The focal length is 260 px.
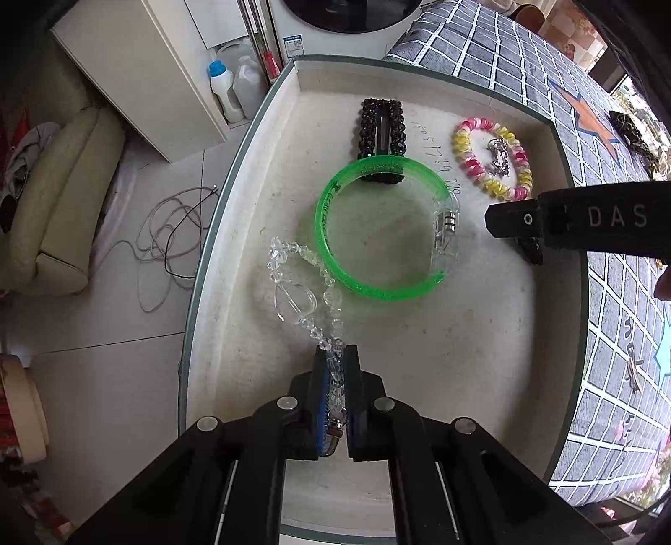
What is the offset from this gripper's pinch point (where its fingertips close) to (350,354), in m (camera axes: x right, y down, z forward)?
(0.006, -0.005, -0.021)

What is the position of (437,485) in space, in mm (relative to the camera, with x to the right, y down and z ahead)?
(22, 44, 42)

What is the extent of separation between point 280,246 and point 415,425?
0.367ft

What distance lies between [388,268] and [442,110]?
140 mm

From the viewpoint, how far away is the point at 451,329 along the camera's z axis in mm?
132

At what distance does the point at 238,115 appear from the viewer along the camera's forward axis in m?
0.80

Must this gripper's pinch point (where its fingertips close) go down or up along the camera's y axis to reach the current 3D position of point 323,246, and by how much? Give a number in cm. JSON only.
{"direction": "up", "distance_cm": 5.4}

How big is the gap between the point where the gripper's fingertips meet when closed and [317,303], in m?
0.03

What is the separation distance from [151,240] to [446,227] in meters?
0.99

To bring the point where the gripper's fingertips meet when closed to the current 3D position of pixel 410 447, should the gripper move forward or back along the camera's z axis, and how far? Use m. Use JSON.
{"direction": "back", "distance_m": 0.075}

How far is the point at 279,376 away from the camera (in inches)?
5.17

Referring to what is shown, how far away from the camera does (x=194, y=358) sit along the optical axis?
4.31 inches

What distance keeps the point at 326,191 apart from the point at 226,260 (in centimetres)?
6.4

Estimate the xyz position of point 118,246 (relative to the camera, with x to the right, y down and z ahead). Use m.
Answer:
(-0.906, -0.165, 0.772)

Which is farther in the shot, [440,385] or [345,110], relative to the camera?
[345,110]

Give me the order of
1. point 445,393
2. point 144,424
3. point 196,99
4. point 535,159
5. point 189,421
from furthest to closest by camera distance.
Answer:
point 144,424, point 196,99, point 535,159, point 445,393, point 189,421

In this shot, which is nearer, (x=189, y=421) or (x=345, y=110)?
(x=189, y=421)

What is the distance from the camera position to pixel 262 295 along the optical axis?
5.47 inches

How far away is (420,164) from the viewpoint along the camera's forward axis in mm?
123

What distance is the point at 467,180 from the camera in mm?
146

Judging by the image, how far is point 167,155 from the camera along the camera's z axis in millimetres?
767

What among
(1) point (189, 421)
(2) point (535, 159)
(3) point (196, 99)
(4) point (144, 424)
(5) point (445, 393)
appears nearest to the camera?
(1) point (189, 421)

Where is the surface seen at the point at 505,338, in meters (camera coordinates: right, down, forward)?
(0.100, 0.032, 0.130)

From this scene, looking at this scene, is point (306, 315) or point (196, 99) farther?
point (196, 99)

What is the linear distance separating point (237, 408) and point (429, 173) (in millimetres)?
168

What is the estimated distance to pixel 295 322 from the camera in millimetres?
135

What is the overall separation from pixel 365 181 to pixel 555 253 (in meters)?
0.14
